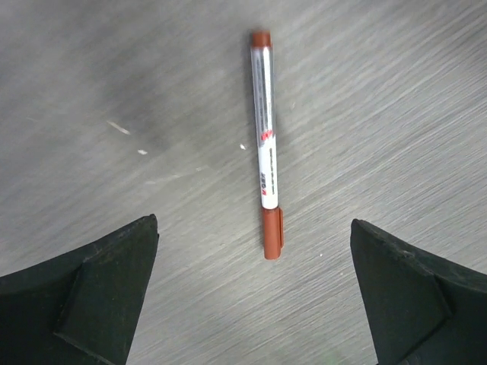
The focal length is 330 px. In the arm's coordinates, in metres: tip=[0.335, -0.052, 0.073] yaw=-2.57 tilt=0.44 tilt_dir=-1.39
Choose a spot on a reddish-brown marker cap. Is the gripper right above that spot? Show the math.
Reddish-brown marker cap: at (273, 214)
Going straight down, the gripper lands at: (238, 173)
Offset right in the picture ~ 0.020 m
Offset up in the picture ~ -0.027 m
Picture right, in the arm's axes = (cos(yaw), sin(yaw)) = (cos(-2.57), sin(-2.57)) = (-0.841, -0.541)
Picture up, in the arm's axes = (-sin(yaw), cos(yaw)) = (0.541, -0.841)
Move = offset right * picture right + offset up * picture up = 0.020 * (-0.841, -0.541) + (-0.027) * (0.541, -0.841) = (-0.031, 0.012) m
Target = tip + move = (0.335, -0.052) + (-0.031, 0.012) = (0.304, -0.040) m
Distance to move = sqrt((-0.031)**2 + 0.012**2) = 0.033 m
Lined up (within 0.02 m)? 0.033 >= 0.02, so no
